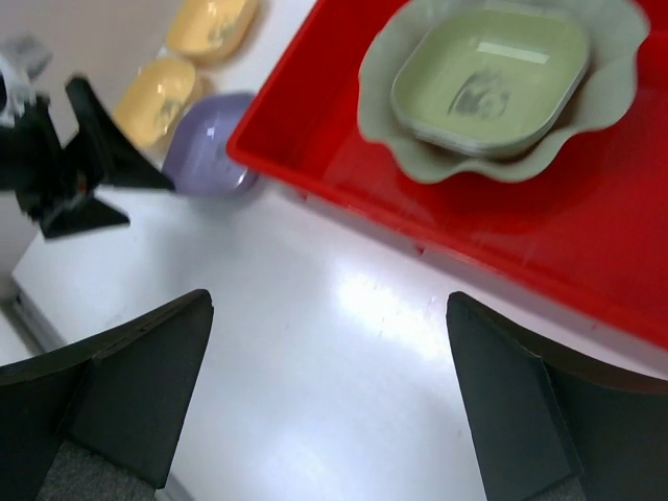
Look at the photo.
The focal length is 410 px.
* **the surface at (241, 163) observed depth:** 40.2 centimeters.
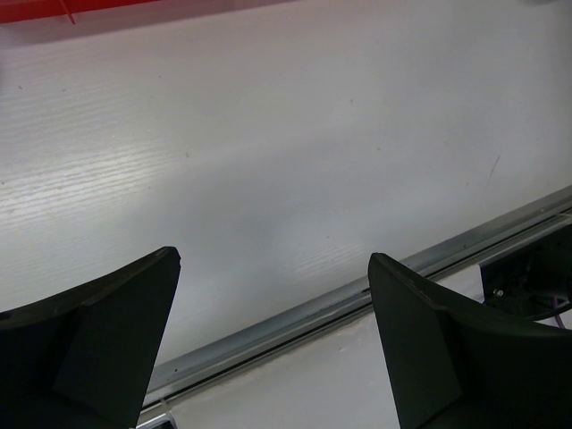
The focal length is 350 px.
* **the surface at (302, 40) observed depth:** 35.5 centimeters.
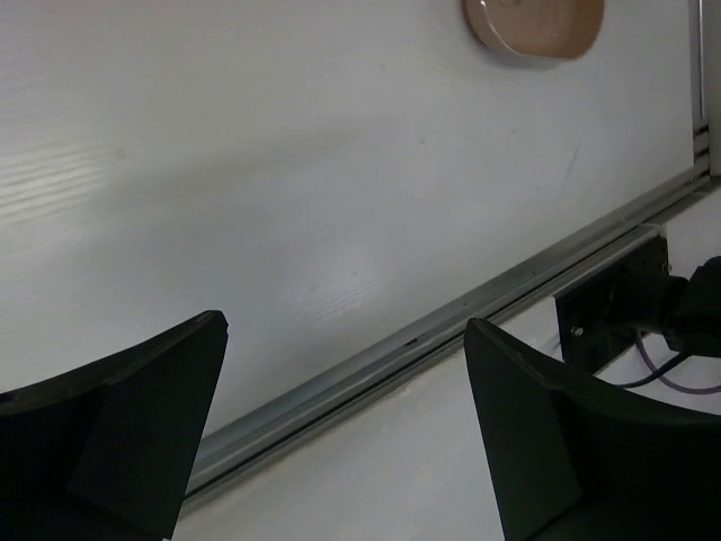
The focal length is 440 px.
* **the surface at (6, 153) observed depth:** 22.0 centimeters.
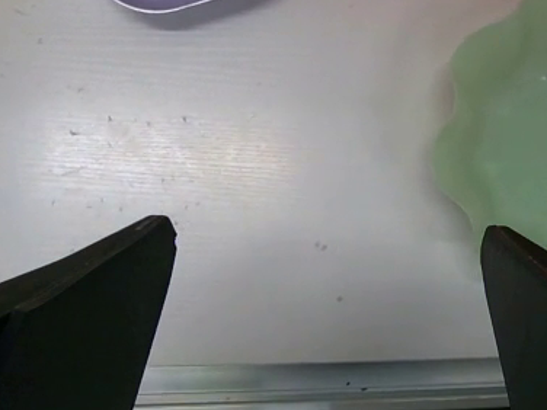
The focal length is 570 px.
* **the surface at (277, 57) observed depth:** 41.4 centimeters.
